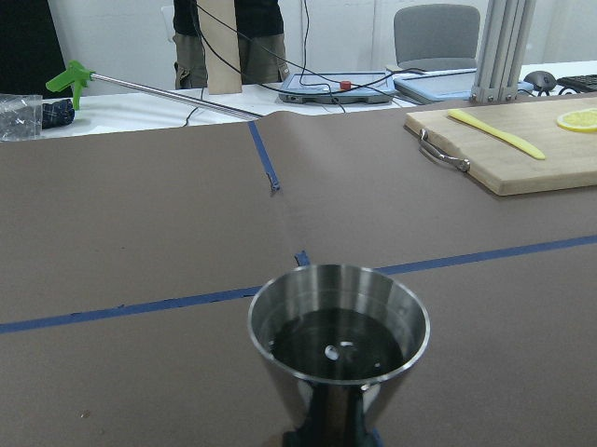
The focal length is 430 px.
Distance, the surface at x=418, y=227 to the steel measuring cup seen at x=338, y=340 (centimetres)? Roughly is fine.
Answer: 21 cm
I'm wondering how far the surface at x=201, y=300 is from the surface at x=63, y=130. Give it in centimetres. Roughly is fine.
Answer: 85 cm
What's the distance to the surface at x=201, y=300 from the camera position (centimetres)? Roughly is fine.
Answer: 31 cm
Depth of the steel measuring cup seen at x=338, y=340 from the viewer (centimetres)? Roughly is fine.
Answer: 21 cm
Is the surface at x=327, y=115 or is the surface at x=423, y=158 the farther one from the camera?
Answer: The surface at x=327, y=115
